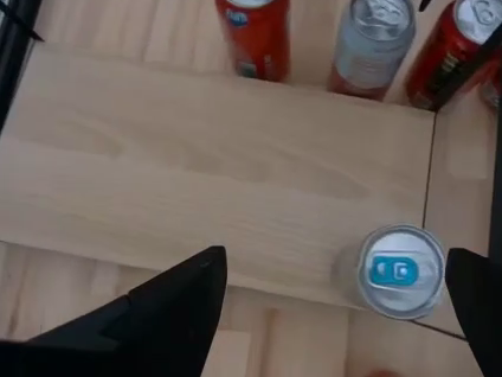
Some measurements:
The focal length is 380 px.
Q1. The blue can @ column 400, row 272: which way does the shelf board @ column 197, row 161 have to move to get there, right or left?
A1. Right.

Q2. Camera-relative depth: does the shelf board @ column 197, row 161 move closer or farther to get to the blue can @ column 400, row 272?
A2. Closer.

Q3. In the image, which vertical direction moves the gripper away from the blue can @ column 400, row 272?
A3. Up.

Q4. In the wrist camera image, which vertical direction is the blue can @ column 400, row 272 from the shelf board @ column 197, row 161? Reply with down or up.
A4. Down.

